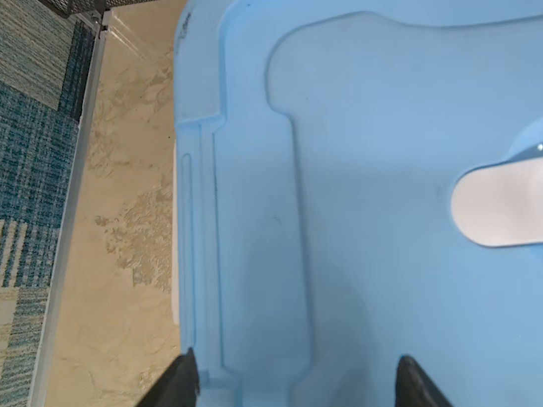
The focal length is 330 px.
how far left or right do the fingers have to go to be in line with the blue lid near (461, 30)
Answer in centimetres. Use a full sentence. The left-right offset of the blue lid near (461, 30) with respect to the end effector is 6.7 cm right.
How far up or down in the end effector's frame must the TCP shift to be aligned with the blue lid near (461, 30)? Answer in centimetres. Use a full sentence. For the arm to point straight at the blue lid near (461, 30), its up/down shift in the gripper's own frame is 8.0 cm up.
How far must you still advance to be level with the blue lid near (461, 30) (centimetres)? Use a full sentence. In the pointing direction, the distance still to close between the jaws and the blue lid near (461, 30) is 8.0 cm.
